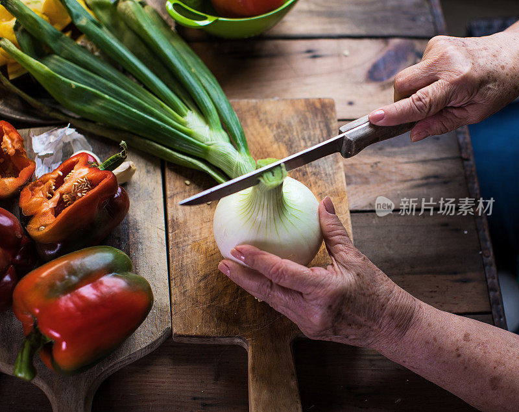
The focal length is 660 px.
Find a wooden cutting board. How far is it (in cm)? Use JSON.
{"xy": [202, 257], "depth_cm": 63.8}
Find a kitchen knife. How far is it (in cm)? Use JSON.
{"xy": [328, 147], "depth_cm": 57.9}
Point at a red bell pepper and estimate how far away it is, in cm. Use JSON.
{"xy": [79, 310], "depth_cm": 54.3}
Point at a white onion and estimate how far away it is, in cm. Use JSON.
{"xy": [270, 221], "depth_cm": 56.6}
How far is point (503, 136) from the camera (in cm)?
72.8
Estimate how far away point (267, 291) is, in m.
0.573
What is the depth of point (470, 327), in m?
0.580
